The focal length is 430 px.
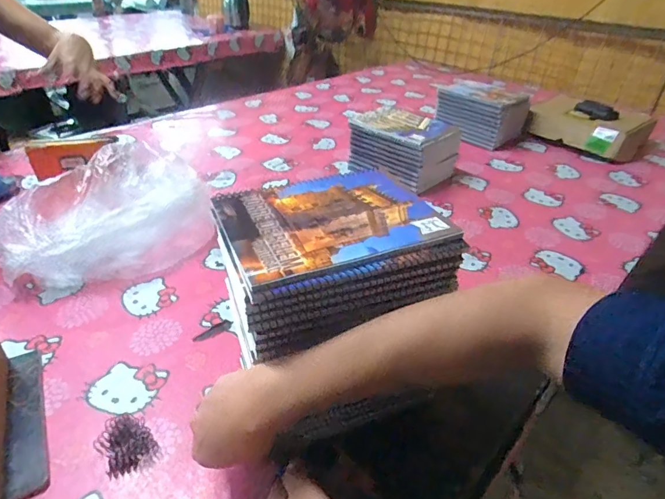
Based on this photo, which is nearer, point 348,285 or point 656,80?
point 348,285

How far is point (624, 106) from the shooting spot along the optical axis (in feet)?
6.058

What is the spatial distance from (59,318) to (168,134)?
0.734 m

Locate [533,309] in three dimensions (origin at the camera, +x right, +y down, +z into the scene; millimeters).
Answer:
(143, 43, 309)

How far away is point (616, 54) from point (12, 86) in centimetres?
250.3

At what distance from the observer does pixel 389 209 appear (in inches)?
16.58

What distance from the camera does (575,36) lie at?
5.903 feet

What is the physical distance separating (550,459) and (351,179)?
1346mm

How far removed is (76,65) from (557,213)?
0.980m

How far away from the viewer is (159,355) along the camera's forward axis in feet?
1.847

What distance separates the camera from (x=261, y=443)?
1.097 ft

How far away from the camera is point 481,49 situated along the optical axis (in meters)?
1.898

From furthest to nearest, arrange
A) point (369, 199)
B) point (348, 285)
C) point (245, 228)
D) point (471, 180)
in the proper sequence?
point (471, 180) > point (369, 199) > point (245, 228) > point (348, 285)

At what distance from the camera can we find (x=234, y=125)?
4.226 feet

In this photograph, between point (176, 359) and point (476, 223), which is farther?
point (476, 223)

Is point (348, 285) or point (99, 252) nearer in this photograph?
point (348, 285)

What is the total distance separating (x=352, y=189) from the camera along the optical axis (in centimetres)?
45.6

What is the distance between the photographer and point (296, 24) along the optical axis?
2.539 metres

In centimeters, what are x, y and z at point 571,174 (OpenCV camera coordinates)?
(60.1, -18.9, 110.3)

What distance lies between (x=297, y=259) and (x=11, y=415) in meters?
0.387

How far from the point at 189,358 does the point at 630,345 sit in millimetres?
476

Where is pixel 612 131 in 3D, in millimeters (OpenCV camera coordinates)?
(760, -321, 1189)

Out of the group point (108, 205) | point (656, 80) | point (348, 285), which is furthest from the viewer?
point (656, 80)
